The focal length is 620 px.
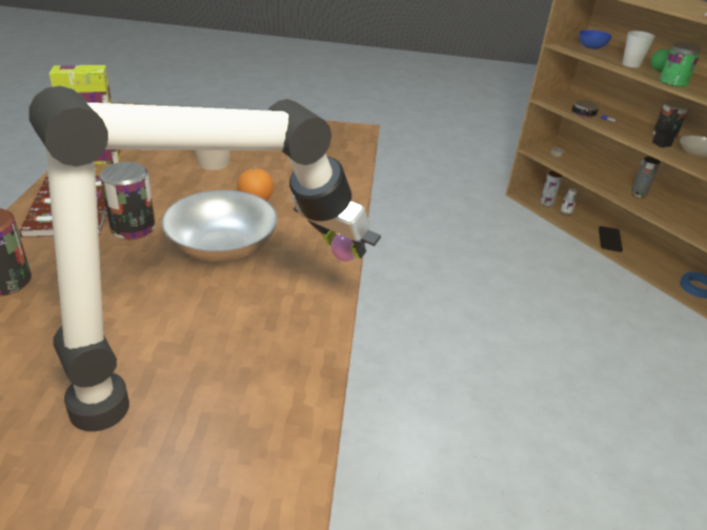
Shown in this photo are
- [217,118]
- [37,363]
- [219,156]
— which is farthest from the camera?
[219,156]

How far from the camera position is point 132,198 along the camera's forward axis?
95.3 cm

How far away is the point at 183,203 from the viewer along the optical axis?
101.8 centimetres

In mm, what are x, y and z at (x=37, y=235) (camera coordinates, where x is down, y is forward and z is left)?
(-50, 988, 522)

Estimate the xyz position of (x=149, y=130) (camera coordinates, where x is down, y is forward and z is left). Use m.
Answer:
(-0.121, 0.546, 0.184)

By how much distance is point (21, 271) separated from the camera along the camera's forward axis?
0.86 meters

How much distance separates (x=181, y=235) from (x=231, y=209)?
0.340 ft

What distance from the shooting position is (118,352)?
2.598ft

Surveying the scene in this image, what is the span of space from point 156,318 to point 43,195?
0.40 meters

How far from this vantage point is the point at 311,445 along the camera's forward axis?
2.295 ft

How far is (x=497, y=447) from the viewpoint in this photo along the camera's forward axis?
4.962 feet

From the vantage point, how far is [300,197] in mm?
699

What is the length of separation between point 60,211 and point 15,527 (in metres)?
0.32

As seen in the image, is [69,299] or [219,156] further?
[219,156]

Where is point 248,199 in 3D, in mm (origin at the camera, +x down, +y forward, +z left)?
(-113, 1046, 180)

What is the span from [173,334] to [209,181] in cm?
43.4

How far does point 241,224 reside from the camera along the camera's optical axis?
1.04m

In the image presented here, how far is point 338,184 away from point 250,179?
0.42 meters

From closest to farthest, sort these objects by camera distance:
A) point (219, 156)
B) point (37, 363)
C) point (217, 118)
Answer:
point (217, 118) < point (37, 363) < point (219, 156)

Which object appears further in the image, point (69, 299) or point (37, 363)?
point (37, 363)

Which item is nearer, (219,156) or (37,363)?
(37,363)

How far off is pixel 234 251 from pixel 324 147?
0.32 meters

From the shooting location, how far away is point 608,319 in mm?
1941
